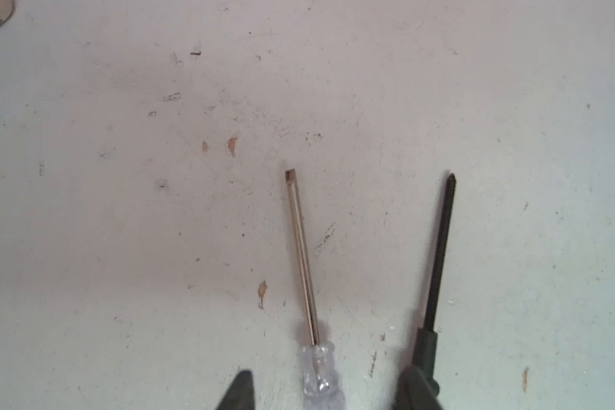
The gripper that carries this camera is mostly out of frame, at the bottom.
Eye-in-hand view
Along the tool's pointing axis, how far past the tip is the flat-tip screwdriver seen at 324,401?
The flat-tip screwdriver seen at 324,401: 5.1 centimeters.
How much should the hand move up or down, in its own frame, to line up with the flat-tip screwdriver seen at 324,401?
Move the gripper 7.4 centimeters down.
